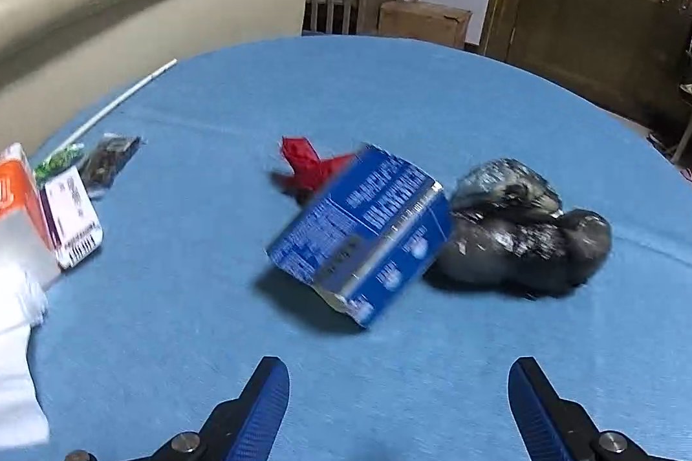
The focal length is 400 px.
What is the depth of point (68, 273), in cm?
22.5
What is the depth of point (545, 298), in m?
0.264
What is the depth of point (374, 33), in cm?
197.1
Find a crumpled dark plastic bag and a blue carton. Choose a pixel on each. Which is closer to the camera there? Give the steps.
Crumpled dark plastic bag: at (526, 232), depth ≈ 23.9 cm
Blue carton: at (361, 238), depth ≈ 21.0 cm
Compare the depths: 21.0 < 23.9
Closer: blue carton
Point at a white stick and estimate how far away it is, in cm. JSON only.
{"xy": [100, 115], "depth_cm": 37.7}
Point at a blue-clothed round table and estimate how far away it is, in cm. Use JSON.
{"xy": [462, 368], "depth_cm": 22.1}
